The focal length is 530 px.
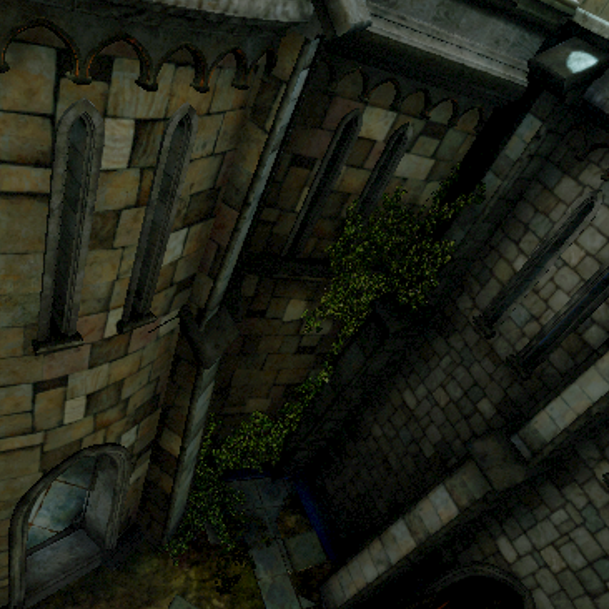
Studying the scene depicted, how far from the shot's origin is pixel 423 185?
9.64 m

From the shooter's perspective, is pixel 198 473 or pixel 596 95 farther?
pixel 198 473

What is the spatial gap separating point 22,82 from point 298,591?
34.5ft

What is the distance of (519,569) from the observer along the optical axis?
27.5 ft

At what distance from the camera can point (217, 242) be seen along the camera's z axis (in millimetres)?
6769

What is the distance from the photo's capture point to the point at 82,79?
13.0 ft

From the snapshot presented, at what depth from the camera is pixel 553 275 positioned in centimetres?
860

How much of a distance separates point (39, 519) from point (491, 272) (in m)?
9.75

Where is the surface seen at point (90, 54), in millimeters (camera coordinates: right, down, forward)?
(-1539, -1746, 3920)

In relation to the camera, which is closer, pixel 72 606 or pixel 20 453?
pixel 20 453

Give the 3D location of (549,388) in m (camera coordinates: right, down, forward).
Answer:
(3.71, 1.35, 8.46)

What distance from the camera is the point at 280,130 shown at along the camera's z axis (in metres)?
6.22

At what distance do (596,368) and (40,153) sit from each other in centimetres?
707

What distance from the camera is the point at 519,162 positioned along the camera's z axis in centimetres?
872

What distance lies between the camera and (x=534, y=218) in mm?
8972

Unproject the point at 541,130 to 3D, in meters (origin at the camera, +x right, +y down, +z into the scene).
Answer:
(3.35, -2.41, 8.47)

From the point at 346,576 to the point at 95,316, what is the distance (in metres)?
7.74

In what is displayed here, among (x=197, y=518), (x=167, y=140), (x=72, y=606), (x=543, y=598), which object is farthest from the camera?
(x=197, y=518)

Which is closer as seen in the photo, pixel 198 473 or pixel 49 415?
pixel 49 415

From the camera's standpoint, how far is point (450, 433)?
982 cm

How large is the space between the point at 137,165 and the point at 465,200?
6.21m

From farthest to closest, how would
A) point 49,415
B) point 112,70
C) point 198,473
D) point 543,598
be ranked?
point 198,473 > point 543,598 > point 49,415 > point 112,70

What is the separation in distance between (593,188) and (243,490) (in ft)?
29.7
